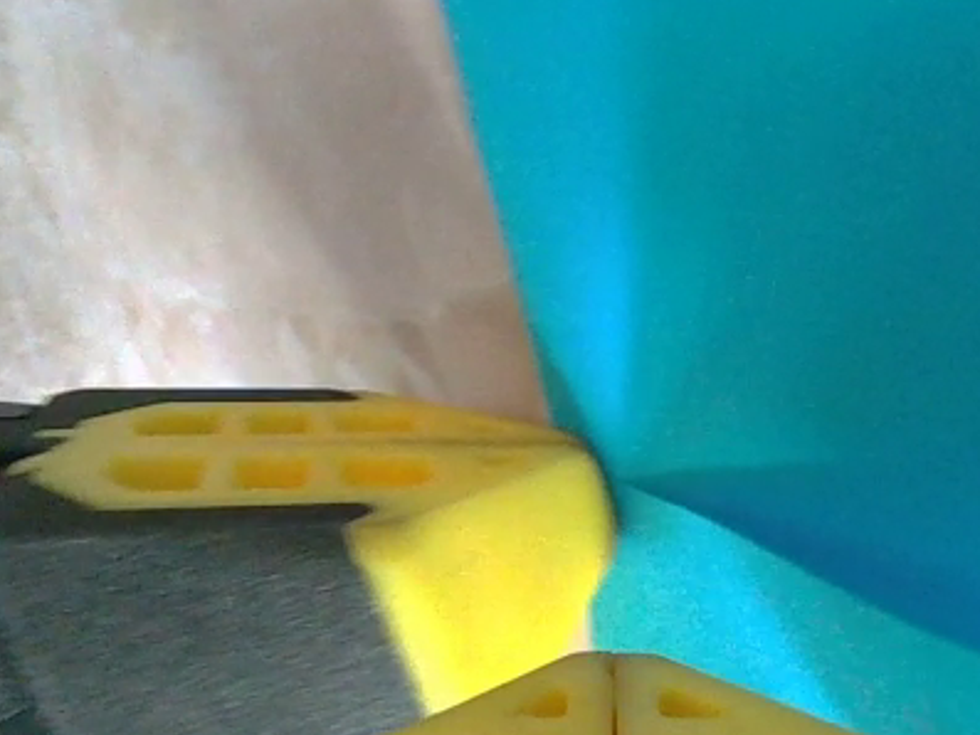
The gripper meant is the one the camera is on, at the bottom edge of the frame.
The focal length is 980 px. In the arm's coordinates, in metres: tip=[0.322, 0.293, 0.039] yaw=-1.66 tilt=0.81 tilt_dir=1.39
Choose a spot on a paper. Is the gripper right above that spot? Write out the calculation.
Paper: at (929, 107)
Going straight down, the gripper lands at: (780, 589)
Offset right in the image ≈ 0.011 m
Offset up in the image ≈ 0.055 m
Image right, in the arm's axes = (cos(yaw), sin(yaw)) = (cos(-1.66), sin(-1.66)) = (-0.089, -0.996)
Image up, in the arm's axes = (-sin(yaw), cos(yaw)) = (0.996, -0.089)
Move = offset right · image right + offset up · image up = 0.011 · (-0.089, -0.996) + 0.055 · (0.996, -0.089) = (0.054, -0.016) m
Target = tip + move = (0.322, 0.293) + (0.054, -0.016) = (0.376, 0.277) m
Distance to move = √(0.054² + (-0.016)²) = 0.056 m
Lined up (within 0.02 m)? 0.056 ≥ 0.02, so no
